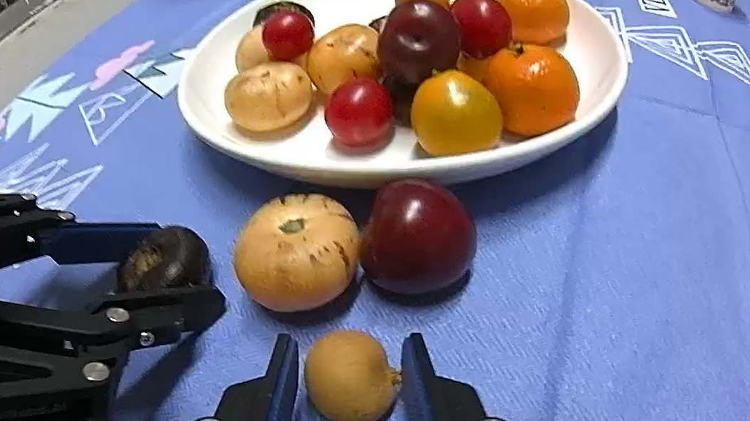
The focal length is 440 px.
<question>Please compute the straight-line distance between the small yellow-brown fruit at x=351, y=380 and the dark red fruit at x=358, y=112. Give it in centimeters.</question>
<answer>Looks like 11.8 cm.</answer>
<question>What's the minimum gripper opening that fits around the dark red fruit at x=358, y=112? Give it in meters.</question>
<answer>I'd say 0.030 m.</answer>
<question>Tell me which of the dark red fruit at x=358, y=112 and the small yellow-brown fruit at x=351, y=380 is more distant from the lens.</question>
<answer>My answer is the dark red fruit.</answer>
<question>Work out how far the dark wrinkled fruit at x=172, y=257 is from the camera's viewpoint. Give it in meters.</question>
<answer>Estimated at 0.163 m.</answer>
